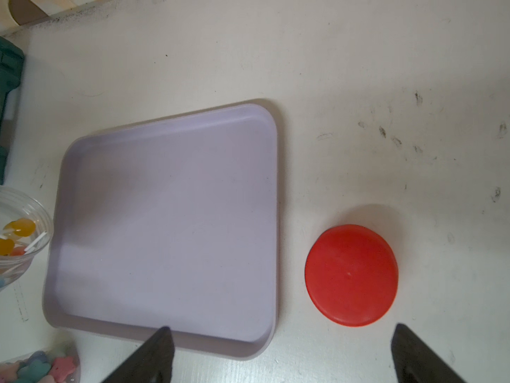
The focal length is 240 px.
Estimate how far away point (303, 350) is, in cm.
20.0
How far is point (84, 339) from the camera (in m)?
0.279
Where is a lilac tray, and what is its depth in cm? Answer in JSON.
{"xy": [164, 243], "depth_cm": 25.8}
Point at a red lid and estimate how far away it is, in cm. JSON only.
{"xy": [351, 264], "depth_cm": 17.0}
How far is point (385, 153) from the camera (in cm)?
20.1
